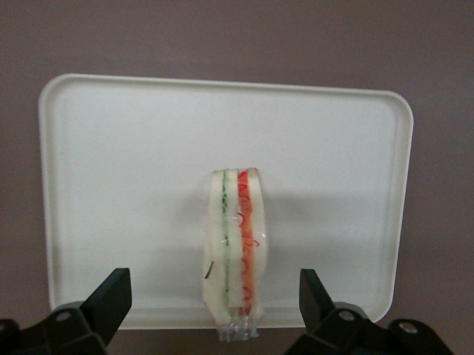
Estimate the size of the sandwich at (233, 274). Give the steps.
Physical size ≈ 16.4 cm
Edges: (230, 340), (239, 170)
Size in pixels = √((239 - 230)² + (340 - 170)²) = 170 px
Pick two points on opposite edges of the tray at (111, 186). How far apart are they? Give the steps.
Physical size ≈ 39.1 cm
Edges: (44, 199), (401, 217)
Size in pixels = √((401 - 44)² + (217 - 199)²) = 357 px
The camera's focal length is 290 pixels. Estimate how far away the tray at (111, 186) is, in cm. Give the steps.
Distance from the camera = focal length · physical size / size in pixels = 290 · 39.1 / 357 = 31.8 cm
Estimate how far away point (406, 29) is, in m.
0.302
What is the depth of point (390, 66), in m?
0.306
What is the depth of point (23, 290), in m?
0.308
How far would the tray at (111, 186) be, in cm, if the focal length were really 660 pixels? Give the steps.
Distance from the camera = focal length · physical size / size in pixels = 660 · 39.1 / 357 = 72.3 cm
